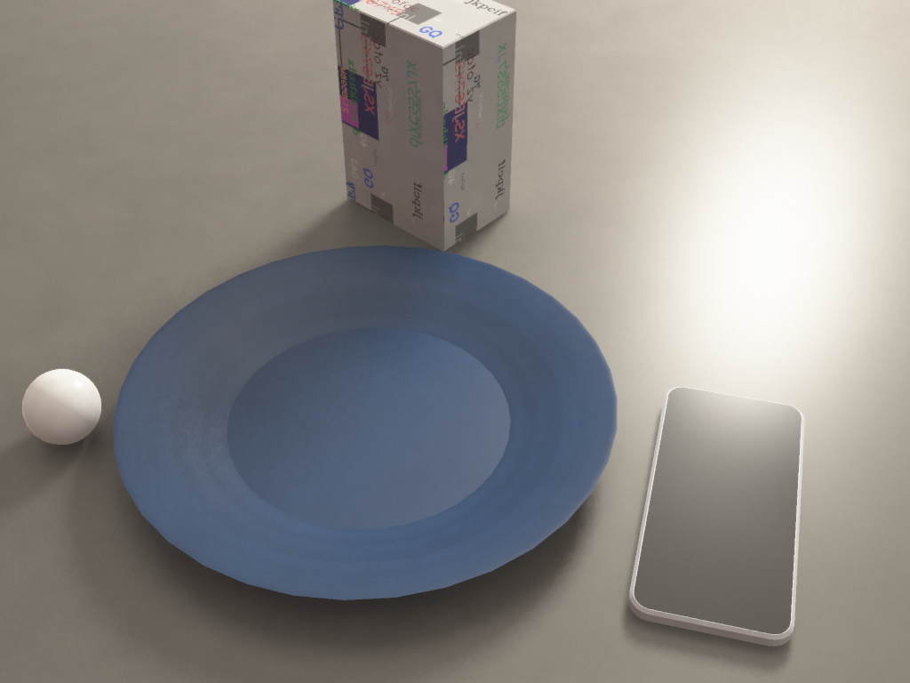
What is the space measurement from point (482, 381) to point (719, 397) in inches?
5.12

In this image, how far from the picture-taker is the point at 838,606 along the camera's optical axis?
1.829 feet

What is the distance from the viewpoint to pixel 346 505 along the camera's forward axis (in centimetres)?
59.9

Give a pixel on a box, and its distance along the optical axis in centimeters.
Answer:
(427, 111), 70.5 centimeters

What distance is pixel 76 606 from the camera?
558 millimetres

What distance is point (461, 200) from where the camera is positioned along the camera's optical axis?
2.463ft

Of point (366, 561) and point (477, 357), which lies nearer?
point (366, 561)

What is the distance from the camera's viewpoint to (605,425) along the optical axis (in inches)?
24.29

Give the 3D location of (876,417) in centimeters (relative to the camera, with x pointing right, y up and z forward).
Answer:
(23.0, -4.2, 65.1)

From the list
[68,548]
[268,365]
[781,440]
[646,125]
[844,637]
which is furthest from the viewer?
[646,125]

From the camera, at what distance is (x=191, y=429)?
0.632 m

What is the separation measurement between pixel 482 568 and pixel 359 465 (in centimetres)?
10.4

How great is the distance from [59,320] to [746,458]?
40.6 centimetres

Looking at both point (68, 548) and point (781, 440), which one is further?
point (781, 440)

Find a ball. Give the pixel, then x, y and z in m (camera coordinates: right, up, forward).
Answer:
(61,406), at (-0.202, -0.033, 0.611)

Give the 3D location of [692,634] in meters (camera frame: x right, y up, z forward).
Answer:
(0.109, -0.134, 0.546)

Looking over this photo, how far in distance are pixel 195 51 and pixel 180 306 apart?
32.8 centimetres

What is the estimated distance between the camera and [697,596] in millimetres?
552

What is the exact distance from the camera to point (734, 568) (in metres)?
0.564
